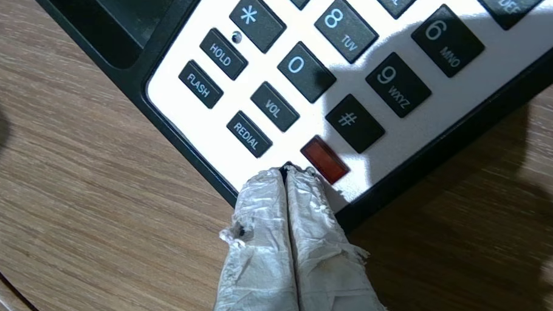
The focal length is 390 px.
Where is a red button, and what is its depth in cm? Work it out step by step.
Position in the image: (324, 160)
Endpoints: (308, 142), (341, 177)
Size in pixels = sqrt((341 - 308)^2 + (177 - 142)^2) = 48 px
True size ≈ 1.4 cm
Depth = focal length * true size / size in pixels = 390 * 1.4 / 48 = 11.4 cm
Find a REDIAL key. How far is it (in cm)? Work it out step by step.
Position in the image: (249, 137)
Endpoints: (233, 118), (265, 151)
Size in pixels = sqrt((265 - 233)^2 + (151 - 118)^2) = 46 px
True size ≈ 1.4 cm
Depth = focal length * true size / size in pixels = 390 * 1.4 / 46 = 11.9 cm
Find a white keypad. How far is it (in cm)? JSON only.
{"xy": [345, 65], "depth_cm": 10.3}
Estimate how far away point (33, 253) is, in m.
0.21
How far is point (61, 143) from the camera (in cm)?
17.9
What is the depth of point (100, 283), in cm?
19.9
